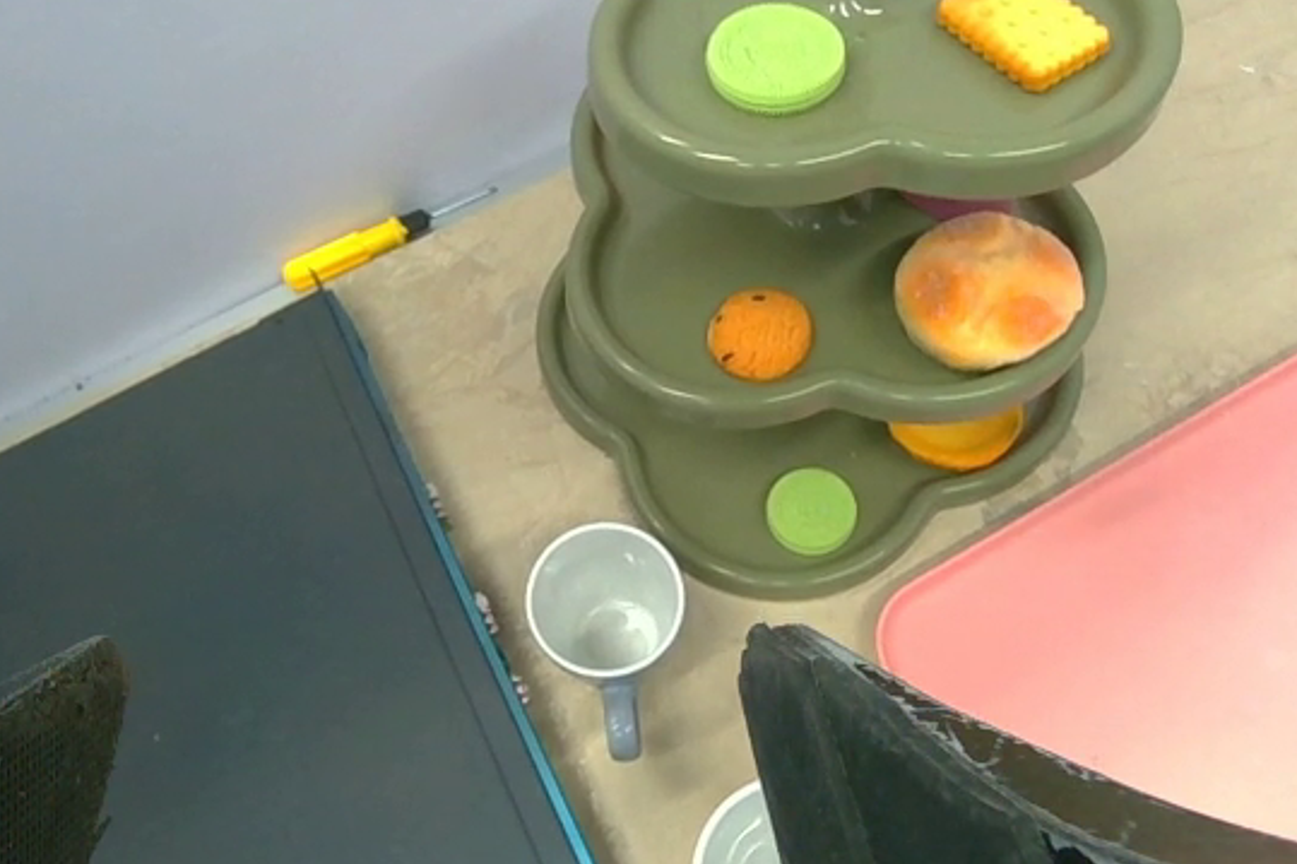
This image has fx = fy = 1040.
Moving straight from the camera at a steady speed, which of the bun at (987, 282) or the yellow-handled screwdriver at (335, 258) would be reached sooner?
the bun

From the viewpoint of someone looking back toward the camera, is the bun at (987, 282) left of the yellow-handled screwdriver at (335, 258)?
yes

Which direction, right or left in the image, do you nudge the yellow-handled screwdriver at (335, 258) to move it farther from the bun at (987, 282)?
left

